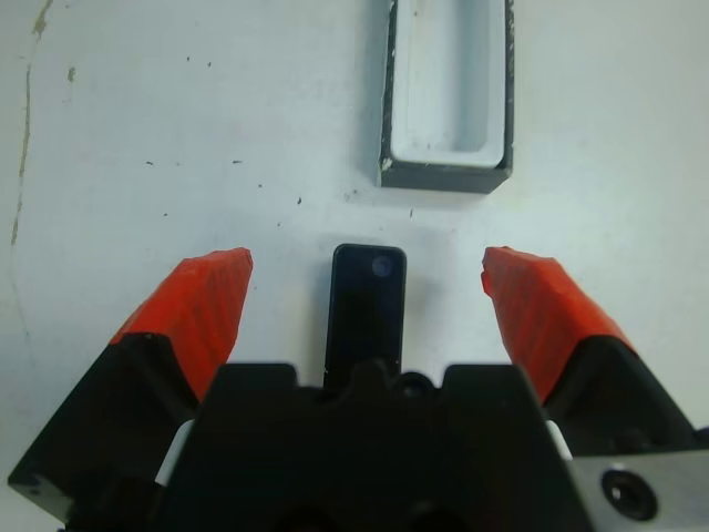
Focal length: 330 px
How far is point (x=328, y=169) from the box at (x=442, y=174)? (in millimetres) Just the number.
47
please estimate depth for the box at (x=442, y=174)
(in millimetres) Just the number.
123
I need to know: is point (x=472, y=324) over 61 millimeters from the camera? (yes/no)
Yes
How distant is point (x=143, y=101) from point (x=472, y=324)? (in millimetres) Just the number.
165
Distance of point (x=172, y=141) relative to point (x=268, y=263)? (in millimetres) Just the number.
65
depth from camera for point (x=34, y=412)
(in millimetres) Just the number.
126
